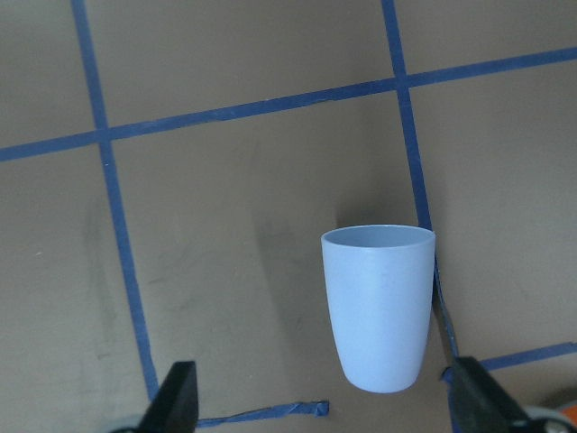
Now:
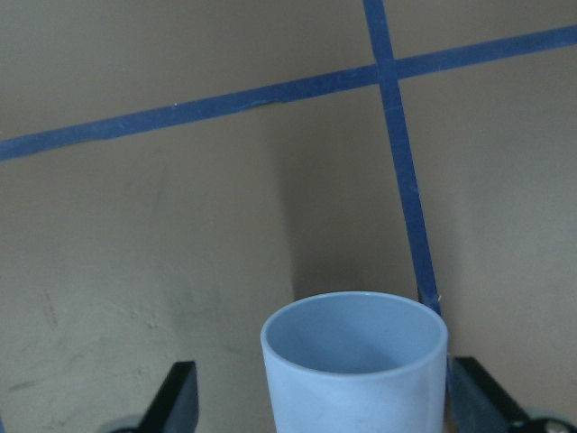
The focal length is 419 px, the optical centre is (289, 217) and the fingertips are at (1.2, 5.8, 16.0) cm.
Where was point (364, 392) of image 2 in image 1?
[385, 257]
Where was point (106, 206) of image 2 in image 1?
[220, 165]
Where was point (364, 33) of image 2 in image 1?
[387, 57]
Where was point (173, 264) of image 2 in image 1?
[260, 205]
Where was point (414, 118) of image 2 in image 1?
[418, 113]
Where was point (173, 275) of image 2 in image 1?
[259, 212]
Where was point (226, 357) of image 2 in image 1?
[292, 265]
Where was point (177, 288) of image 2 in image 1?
[261, 220]
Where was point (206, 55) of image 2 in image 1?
[287, 68]
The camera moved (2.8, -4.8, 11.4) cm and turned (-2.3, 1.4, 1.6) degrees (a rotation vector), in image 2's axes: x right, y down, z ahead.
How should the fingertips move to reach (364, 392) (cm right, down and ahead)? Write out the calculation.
In image 1: (385, 257)
Lens distortion: small
Corrected for the turn = (385, 257) rotated by (2.3, -1.4, -1.6) degrees = (375, 237)
Parallax in y = 237 - 392 = -155 px
Pixels from centre = 237 - 217 = 20 px
Depth = (focal length * move down - pixels from centre * move ahead) / parallax = (419 * (-4.8) - 20 * 11.4) / (-155) = (-2011.2 - 228) / (-155) = -2239.2 / (-155) = 14.4 cm
Right of the camera = (x - centre x) * depth / focal length = (364 - 289) * 14.4 / 419 = 2.6 cm
Down from the camera = (y - centre y) * depth / focal length = (392 - 217) * 14.4 / 419 = 6.0 cm
From the fingertips = (right, down, depth) - fingertips = (2.6, 6.0, 14.4) - (1.2, 5.8, 16.0) = (1.4, 0.2, -1.6) cm
Between the fingers? yes
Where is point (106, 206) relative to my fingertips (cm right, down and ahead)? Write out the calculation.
In image 1: (220, 165)
Lens distortion: small
Corrected for the turn = (220, 165) rotated by (2.3, -1.4, -1.6) degrees = (207, 150)
Parallax in x = 207 - 106 = 101 px
Pixels from centre = 207 - 289 = -82 px
Depth = (focal length * move right - pixels from centre * move ahead) / parallax = (419 * 2.8 - (-82) * 11.4) / 101 = (1173.2 - (-934.8)) / 101 = 2108 / 101 = 20.9 cm
Right of the camera = (x - centre x) * depth / focal length = (106 - 289) * 20.9 / 419 = -9.1 cm
Down from the camera = (y - centre y) * depth / focal length = (206 - 217) * 20.9 / 419 = -0.5 cm
From the fingertips = (right, down, depth) - fingertips = (-9.1, -0.5, 20.9) - (1.2, 5.8, 16.0) = (-10.3, -6.3, 4.9) cm
Between the fingers? no
